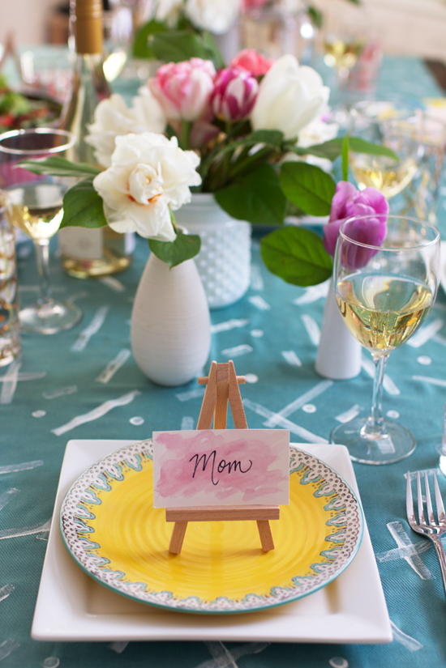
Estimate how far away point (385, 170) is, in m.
1.02
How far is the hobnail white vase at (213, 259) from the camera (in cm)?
86.2
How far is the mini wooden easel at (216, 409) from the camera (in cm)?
47.6
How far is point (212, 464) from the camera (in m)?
0.47
